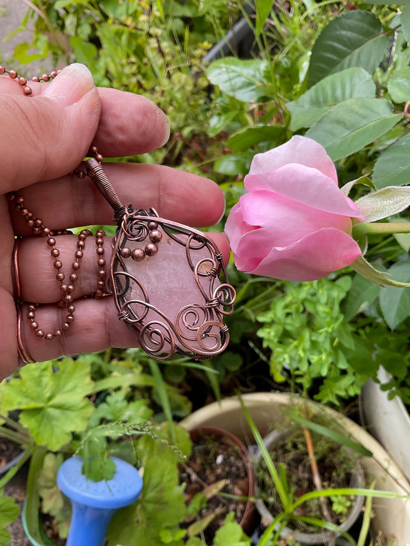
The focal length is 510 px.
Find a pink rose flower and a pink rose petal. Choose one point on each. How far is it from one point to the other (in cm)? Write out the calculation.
Pink rose flower: pixel (293, 215), depth ≈ 16.3 cm
Pink rose petal: pixel (304, 188), depth ≈ 15.6 cm
Offset in the image plane ≈ 0.8 cm
Depth offset = 16.3 - 15.6 = 0.7 cm
Straight-line distance = √(offset in the image plane² + depth offset²) = √(0.8² + 0.7²) = 1.1 cm
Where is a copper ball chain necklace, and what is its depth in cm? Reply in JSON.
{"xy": [129, 286], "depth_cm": 19.9}
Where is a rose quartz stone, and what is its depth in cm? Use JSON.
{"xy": [170, 285], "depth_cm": 20.2}
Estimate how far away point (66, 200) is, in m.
0.222
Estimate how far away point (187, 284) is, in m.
0.202
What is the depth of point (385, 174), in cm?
17.4
